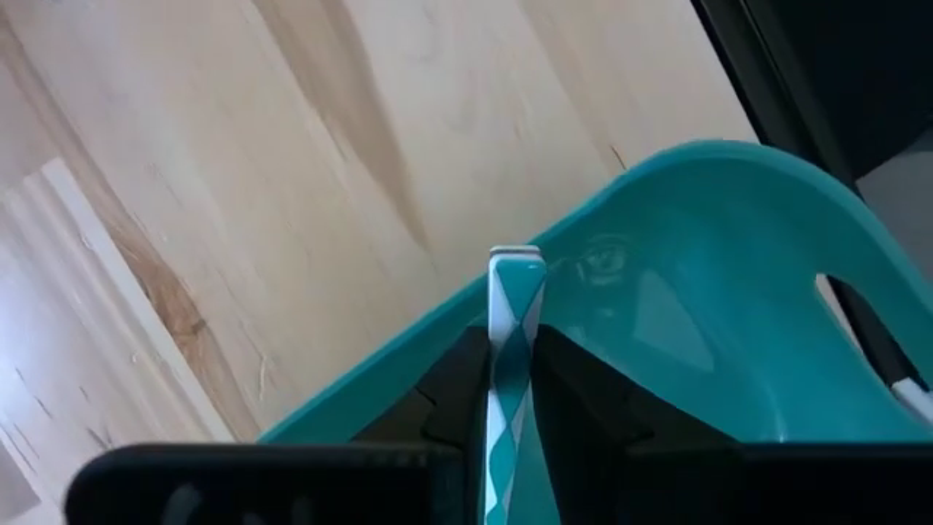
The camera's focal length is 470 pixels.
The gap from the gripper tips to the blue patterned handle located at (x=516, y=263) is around 28 millimeters.
